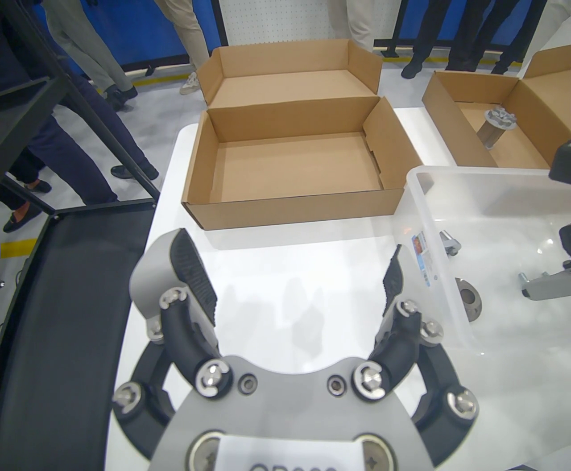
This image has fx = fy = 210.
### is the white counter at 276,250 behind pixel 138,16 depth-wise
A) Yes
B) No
B)

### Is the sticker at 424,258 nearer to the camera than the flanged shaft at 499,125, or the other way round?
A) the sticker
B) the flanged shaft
A)

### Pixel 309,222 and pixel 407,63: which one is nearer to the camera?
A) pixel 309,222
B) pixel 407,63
A)

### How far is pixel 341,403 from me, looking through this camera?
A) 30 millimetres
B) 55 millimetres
B)

